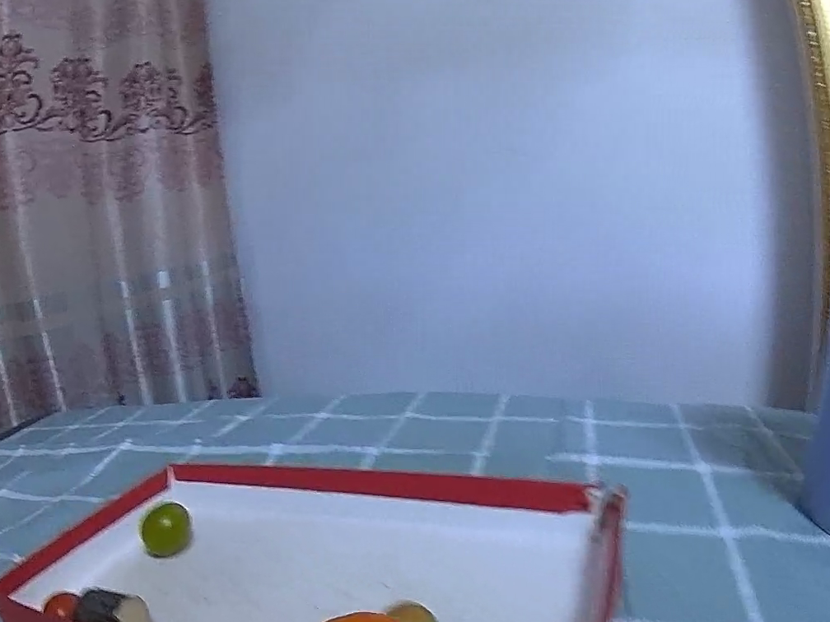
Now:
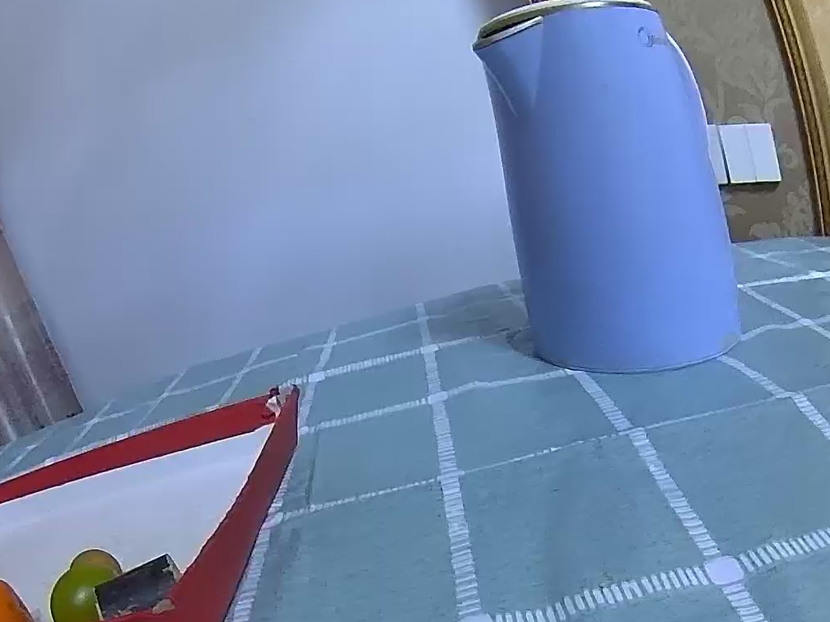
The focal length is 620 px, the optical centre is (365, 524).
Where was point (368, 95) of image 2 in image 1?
[636, 164]
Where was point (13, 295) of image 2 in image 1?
[217, 244]
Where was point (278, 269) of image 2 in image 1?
[501, 305]
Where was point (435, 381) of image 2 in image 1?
[720, 511]
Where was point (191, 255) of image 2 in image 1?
[416, 263]
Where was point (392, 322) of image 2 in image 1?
[650, 417]
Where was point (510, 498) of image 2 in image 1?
out of view
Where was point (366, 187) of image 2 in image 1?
[612, 254]
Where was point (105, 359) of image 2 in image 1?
[295, 337]
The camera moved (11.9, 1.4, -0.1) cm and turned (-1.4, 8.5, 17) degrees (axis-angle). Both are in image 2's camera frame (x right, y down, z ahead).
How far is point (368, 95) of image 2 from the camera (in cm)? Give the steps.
In image 1: (636, 164)
Lens distortion: too large to triangulate
Estimated depth ~ 82.0 cm
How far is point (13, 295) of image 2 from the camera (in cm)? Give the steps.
In image 1: (217, 244)
Lens distortion: too large to triangulate
Estimated depth ~ 120.9 cm
